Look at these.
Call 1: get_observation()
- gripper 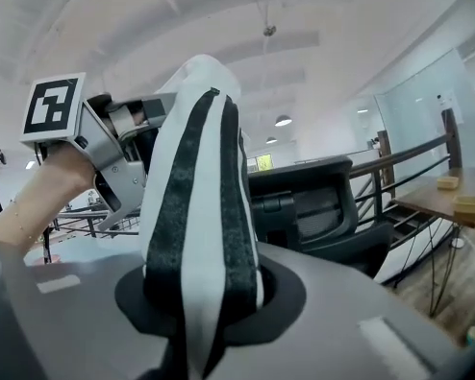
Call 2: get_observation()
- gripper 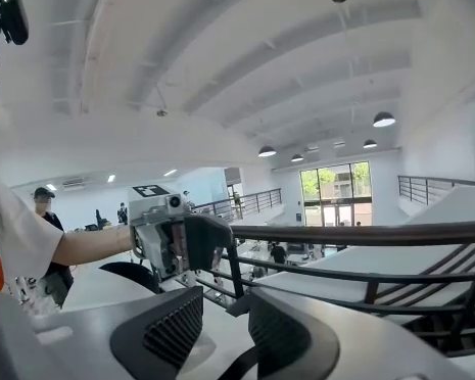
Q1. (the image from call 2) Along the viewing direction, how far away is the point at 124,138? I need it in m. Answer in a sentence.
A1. That's 3.08 metres.

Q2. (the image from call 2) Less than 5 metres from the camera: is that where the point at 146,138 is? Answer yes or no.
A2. yes

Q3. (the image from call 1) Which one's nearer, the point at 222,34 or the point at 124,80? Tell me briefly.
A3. Looks like the point at 222,34.

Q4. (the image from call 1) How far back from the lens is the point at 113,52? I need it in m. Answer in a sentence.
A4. That's 1.27 metres.

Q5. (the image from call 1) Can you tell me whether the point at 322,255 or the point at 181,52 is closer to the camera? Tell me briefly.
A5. The point at 322,255.

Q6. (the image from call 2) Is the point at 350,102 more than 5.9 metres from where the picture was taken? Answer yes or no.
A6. no

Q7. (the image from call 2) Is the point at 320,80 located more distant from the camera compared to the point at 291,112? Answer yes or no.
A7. no

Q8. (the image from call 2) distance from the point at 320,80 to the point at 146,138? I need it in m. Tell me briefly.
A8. Approximately 4.43 metres.

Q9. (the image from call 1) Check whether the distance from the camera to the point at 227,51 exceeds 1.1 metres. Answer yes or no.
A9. yes

